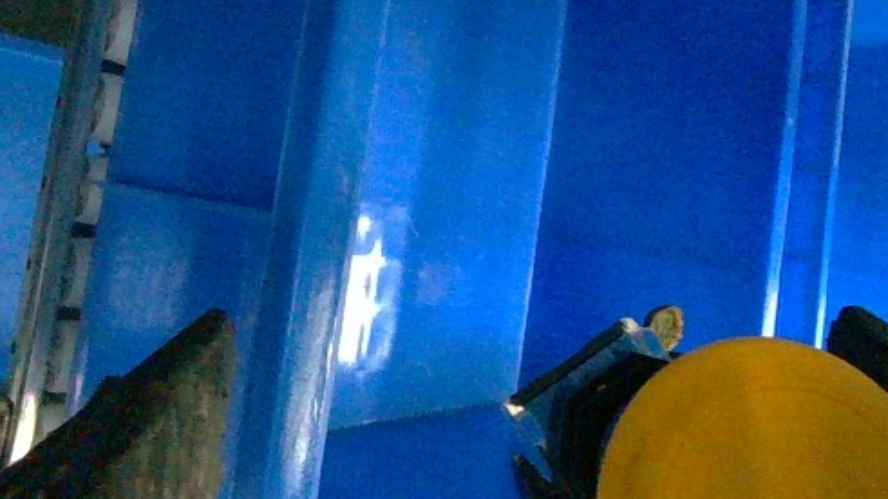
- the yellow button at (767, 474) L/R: Right
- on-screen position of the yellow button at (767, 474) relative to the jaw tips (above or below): Below
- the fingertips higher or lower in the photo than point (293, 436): Higher
